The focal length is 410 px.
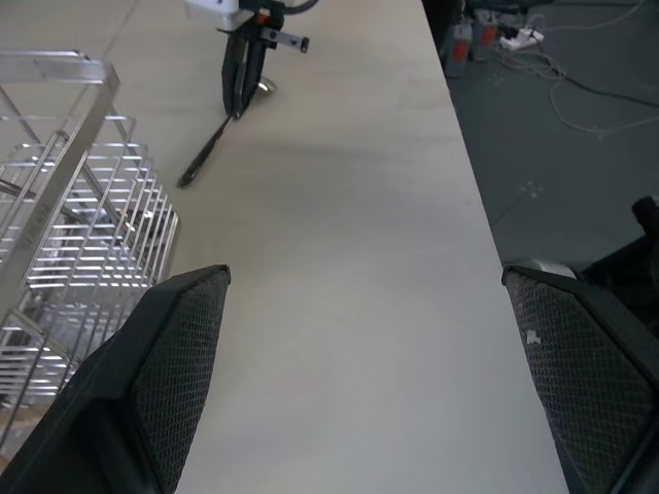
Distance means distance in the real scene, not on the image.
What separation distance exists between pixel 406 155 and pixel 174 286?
0.324 meters

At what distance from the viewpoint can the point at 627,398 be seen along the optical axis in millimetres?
61

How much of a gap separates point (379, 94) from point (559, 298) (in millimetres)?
393

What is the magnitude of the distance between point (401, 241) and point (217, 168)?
6.75 inches

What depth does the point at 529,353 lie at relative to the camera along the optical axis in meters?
0.092

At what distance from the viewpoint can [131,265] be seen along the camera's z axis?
0.270 m

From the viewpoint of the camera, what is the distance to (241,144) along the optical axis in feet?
1.229

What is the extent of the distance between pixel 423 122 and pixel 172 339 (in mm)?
382

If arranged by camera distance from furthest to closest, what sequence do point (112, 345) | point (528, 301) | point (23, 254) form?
point (23, 254), point (528, 301), point (112, 345)

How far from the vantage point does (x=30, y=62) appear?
205 mm

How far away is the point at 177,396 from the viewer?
0.231ft

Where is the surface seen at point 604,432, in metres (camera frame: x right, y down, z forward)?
(0.045, 0.030, 0.066)

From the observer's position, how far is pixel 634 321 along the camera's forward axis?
6.9cm

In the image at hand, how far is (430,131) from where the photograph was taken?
1.300 feet

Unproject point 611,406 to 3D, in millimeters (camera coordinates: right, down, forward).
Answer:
(45, 25, 64)

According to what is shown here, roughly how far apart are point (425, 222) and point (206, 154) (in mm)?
200

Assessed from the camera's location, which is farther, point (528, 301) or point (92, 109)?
point (92, 109)

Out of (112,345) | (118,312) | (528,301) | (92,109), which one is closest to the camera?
(112,345)

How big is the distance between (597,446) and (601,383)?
0.011 metres

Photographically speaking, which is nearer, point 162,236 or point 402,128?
point 162,236

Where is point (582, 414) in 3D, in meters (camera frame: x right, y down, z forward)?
(0.045, 0.030, 0.072)

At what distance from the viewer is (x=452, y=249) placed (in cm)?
31.1

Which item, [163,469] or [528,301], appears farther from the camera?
[528,301]
